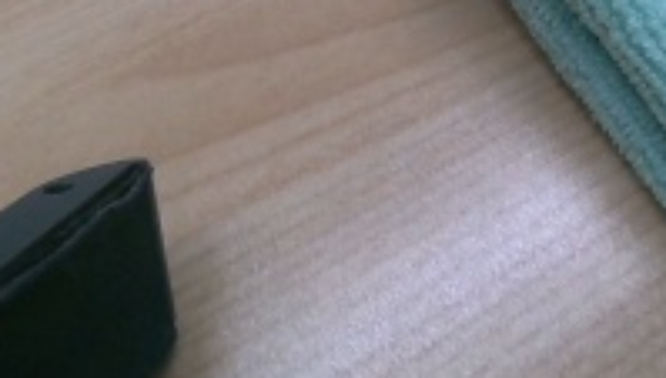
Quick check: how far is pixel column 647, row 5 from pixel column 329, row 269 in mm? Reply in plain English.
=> The direct distance between pixel column 647, row 5 and pixel column 329, row 269 works out to 54 millimeters.
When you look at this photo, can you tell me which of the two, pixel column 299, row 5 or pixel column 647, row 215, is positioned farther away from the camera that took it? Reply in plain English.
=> Given pixel column 299, row 5 and pixel column 647, row 215, the farther one from the lens is pixel column 299, row 5.
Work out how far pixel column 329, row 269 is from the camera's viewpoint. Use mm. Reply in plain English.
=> The estimated depth of pixel column 329, row 269 from the camera is 101 millimeters.
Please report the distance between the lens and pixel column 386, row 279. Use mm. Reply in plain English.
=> The estimated depth of pixel column 386, row 279 from the camera is 99 millimeters.
